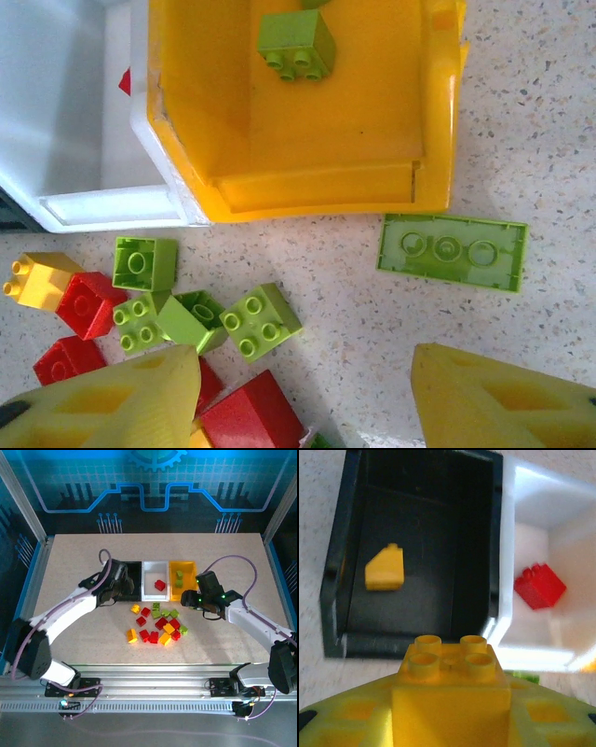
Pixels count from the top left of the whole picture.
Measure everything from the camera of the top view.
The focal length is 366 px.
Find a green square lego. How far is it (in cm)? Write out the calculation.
Pixel: (262, 320)
Opposite edges: (232, 339), (287, 303)
Size in pixels = √((287 − 232)² + (339 − 303)²) = 66 px
True size ≈ 3.6 cm
Depth = focal length × true size / size in pixels = 366 × 3.6 / 66 = 20.0 cm
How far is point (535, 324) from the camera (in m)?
0.169
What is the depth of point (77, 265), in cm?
26.5
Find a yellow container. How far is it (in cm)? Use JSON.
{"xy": [308, 122], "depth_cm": 20.9}
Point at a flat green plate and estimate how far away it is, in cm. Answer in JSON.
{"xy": [452, 250], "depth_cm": 17.1}
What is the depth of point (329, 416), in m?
0.198
